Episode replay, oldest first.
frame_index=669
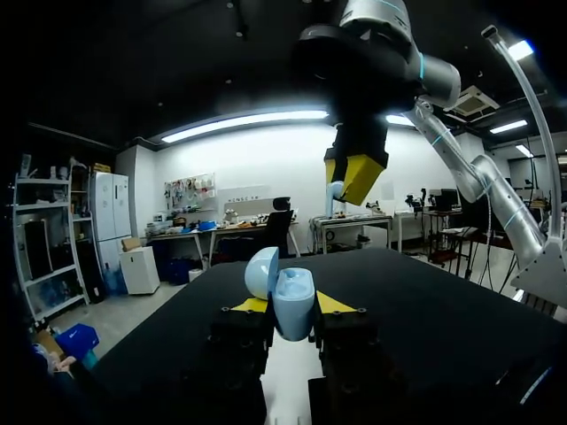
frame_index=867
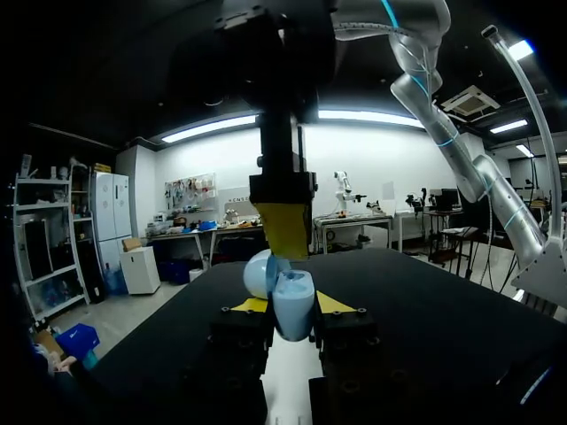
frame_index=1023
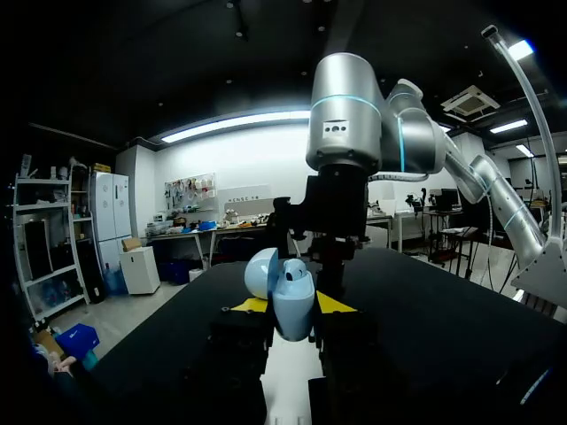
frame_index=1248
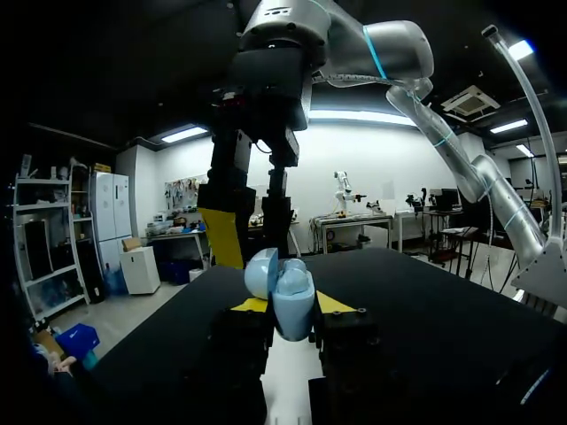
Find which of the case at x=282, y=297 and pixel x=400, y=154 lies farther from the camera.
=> pixel x=400, y=154
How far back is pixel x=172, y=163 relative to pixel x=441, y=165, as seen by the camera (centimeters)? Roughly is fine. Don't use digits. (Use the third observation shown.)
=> two hundred seventy-seven centimetres
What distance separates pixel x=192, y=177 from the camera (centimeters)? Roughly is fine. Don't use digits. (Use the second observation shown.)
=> three hundred two centimetres
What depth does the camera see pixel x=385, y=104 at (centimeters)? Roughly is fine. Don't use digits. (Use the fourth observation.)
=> two hundred sixty-five centimetres
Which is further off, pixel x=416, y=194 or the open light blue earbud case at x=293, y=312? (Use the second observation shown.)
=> pixel x=416, y=194
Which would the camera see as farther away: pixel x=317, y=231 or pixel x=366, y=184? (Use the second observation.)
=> pixel x=366, y=184
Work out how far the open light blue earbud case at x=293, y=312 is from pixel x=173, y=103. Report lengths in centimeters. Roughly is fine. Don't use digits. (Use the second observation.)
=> three hundred ninety-eight centimetres
